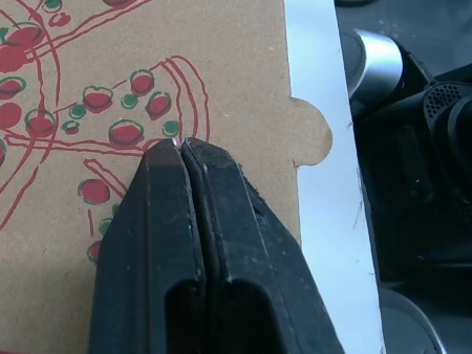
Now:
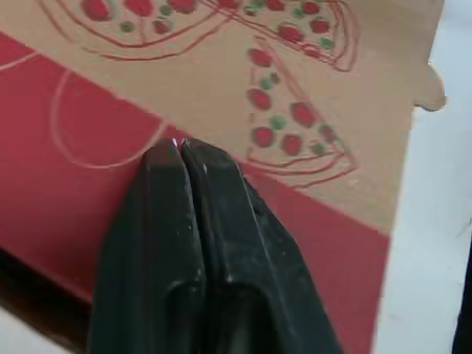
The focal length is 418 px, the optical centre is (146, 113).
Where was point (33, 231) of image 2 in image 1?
out of view
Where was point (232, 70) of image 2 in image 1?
[73, 212]
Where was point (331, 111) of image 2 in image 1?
hidden
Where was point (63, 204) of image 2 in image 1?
out of view
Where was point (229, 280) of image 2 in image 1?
on the gripper
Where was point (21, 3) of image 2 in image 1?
out of view
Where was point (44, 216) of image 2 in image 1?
out of view
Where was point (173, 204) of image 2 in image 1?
on the gripper
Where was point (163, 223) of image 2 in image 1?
on the gripper
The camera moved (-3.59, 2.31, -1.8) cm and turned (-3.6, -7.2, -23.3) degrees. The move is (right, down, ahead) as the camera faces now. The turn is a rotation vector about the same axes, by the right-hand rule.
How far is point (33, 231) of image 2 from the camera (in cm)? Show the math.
In image 1: out of view, so can't triangulate
Depth by eye ≈ 8.5 cm
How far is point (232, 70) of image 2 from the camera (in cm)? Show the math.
In image 1: (73, 212)
Lens distortion: small
Without the rotation = (73, 212) rotated by (3.6, 7.2, 23.3) degrees = (98, 158)
Shift in x = 98 - 232 = -134 px
Pixels from centre = 98 - 146 = -48 px
Depth = (focal length * move right - pixels from centre * move ahead) / shift = (418 * (-3.59) - (-48) * (-1.8)) / (-134) = (-1500.62 - 86.4) / (-134) = -1587.02 / (-134) = 11.8 cm
